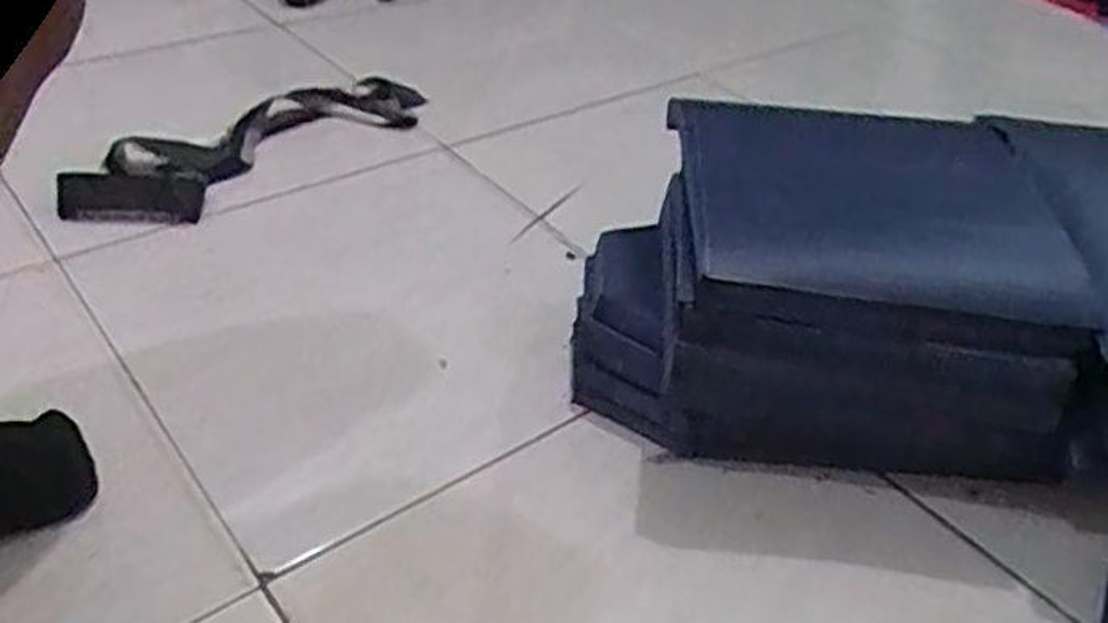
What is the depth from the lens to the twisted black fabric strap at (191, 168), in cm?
94.1
